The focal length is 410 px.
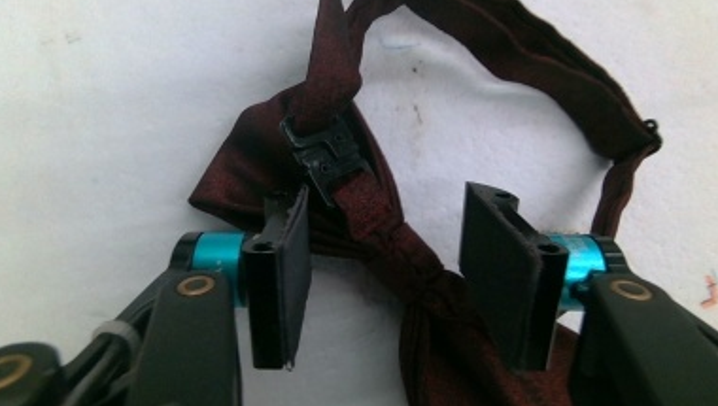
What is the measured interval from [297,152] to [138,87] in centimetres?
6.1

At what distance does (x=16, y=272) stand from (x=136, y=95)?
5.7cm

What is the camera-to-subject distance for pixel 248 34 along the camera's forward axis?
128 millimetres

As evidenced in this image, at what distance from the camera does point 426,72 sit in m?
0.14

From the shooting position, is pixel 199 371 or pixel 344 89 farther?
pixel 344 89

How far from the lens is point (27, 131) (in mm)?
111

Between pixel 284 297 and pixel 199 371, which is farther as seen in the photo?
pixel 284 297

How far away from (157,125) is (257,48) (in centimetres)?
3.9

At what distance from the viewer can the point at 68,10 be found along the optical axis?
120 mm

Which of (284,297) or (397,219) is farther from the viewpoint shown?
(397,219)

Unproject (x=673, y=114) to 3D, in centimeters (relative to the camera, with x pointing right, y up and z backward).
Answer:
(11.5, 3.2, -15.1)

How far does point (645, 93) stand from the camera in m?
0.15

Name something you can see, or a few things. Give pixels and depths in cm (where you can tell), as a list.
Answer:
- strap (552, 84): 13.3 cm
- bow tie (363, 206)

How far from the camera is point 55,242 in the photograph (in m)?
0.11

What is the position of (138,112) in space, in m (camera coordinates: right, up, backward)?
(-0.065, 0.027, -0.117)

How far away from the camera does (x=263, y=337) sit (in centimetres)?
7.2

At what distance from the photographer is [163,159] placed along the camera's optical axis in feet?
0.38

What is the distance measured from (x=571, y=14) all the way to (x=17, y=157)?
0.614 ft
